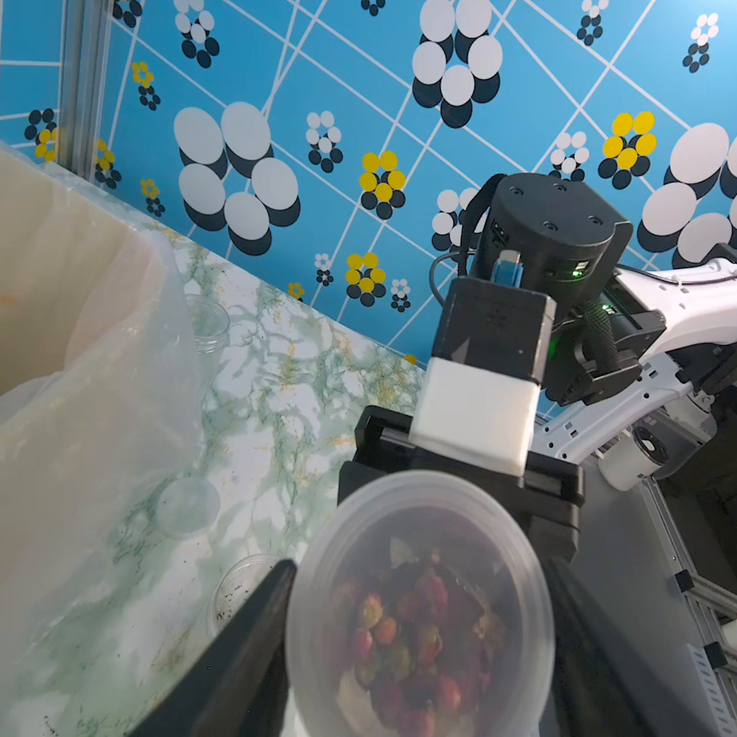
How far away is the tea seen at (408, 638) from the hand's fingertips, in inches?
About 0.6 in.

